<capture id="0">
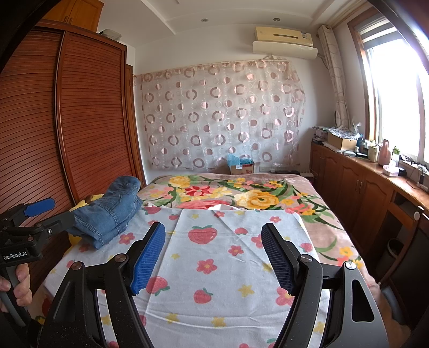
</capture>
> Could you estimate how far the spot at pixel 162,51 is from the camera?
1.74 m
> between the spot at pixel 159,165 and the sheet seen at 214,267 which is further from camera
the spot at pixel 159,165
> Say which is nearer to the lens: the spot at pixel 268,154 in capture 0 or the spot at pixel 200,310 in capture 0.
the spot at pixel 200,310 in capture 0
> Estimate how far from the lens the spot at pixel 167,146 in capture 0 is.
2.24 m
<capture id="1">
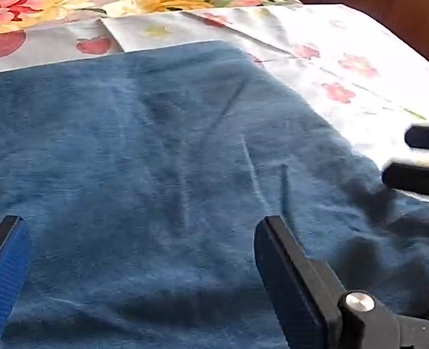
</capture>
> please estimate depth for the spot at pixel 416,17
1.24 m
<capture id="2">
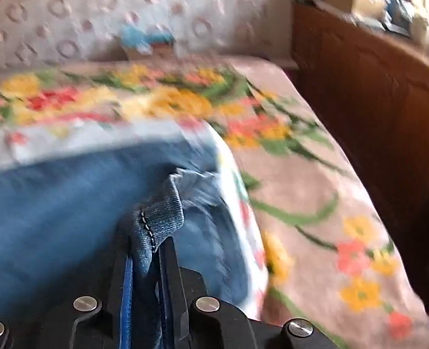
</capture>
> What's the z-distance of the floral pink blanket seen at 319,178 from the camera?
0.70 m
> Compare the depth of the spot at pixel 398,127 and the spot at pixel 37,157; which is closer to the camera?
the spot at pixel 37,157
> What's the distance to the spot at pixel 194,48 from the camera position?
1.86 m
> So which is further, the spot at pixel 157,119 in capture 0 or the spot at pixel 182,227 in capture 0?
the spot at pixel 157,119 in capture 0
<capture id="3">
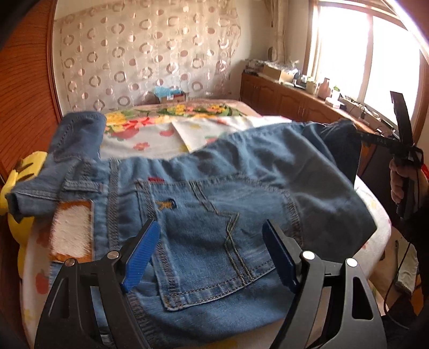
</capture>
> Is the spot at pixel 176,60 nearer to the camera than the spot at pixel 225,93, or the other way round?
the spot at pixel 176,60
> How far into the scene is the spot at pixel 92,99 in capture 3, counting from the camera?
1.37 m
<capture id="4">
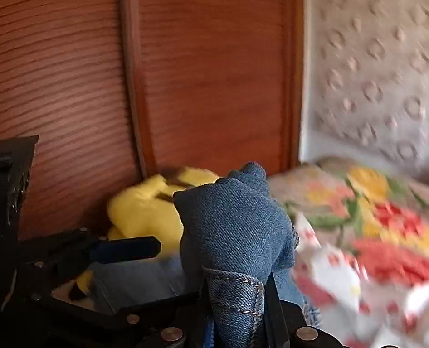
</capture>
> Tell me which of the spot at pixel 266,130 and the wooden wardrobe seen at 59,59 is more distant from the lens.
the spot at pixel 266,130
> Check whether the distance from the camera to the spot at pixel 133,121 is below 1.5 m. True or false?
true
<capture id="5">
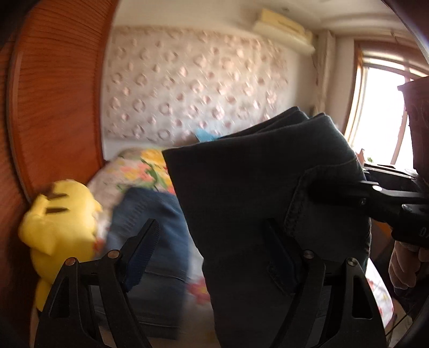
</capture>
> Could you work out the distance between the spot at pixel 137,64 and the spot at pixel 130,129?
0.78 m
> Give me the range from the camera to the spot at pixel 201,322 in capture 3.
0.09 m
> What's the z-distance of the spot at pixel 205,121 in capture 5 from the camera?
1.87 m
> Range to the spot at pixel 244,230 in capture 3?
0.15 m
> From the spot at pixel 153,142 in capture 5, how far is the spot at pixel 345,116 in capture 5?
2.31 m
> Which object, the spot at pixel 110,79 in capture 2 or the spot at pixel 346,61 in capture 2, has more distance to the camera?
the spot at pixel 346,61 in capture 2
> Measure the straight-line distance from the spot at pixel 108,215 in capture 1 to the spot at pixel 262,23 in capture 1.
0.34 m
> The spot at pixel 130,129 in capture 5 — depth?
1.73 m
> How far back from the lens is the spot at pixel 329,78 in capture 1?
0.37 m
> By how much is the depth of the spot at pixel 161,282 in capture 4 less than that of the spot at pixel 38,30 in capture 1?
0.17 m
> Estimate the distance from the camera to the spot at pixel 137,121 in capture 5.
1.70 m
